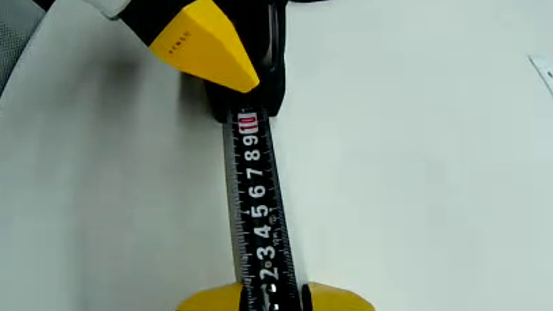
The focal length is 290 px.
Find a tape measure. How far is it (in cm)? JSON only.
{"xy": [265, 265], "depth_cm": 11.0}
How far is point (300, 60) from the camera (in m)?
0.193
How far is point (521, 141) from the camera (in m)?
0.171
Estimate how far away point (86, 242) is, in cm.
12.8
